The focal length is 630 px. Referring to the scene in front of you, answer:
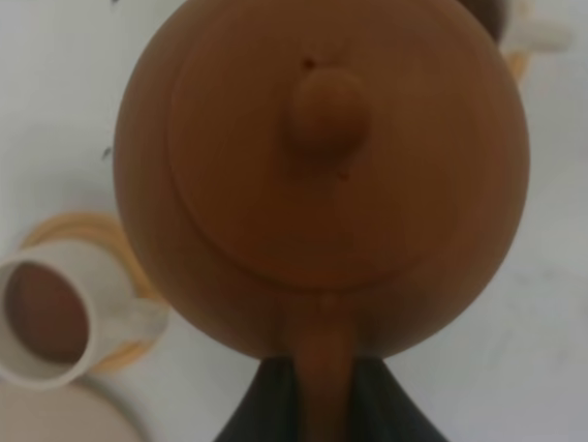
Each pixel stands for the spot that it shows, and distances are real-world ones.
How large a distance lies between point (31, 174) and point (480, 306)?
0.665ft

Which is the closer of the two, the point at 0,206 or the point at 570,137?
the point at 570,137

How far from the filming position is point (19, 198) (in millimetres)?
289

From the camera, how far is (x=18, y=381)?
0.255m

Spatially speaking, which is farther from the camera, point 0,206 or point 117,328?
point 0,206

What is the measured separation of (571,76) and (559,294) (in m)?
0.083

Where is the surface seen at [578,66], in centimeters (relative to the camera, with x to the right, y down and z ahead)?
(10.4, -5.6, 23.0)

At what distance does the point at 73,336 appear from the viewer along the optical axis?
0.876 ft

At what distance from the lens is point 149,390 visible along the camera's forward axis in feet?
0.956

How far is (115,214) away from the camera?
0.915 feet

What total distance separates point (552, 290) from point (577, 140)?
0.191 ft

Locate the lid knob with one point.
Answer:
(327, 112)

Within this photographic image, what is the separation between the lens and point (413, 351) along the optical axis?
0.262m

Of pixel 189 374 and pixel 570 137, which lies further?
pixel 189 374

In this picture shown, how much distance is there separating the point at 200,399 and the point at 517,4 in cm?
20.9

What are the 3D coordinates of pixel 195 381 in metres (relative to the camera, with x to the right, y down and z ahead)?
(-0.044, 0.072, 0.286)

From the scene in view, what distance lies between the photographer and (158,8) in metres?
0.258

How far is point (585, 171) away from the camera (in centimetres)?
23.6
